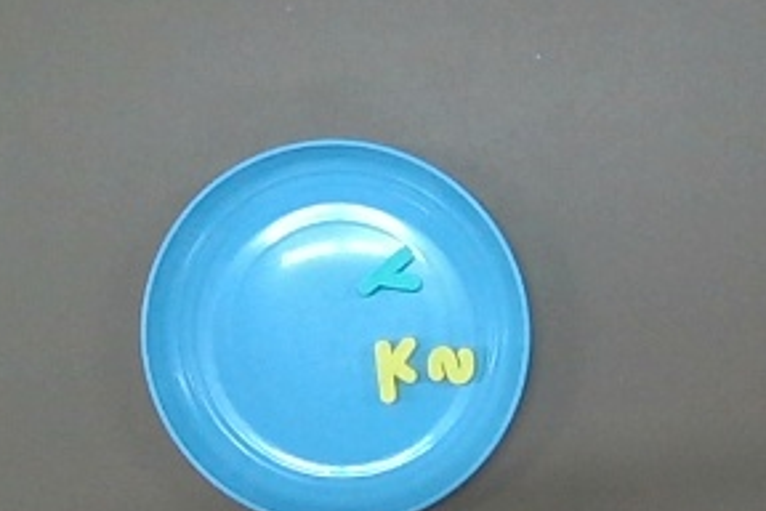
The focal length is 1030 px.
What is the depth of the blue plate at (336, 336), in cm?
52.6
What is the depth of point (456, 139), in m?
0.539
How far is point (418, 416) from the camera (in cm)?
53.9
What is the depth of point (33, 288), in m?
0.550
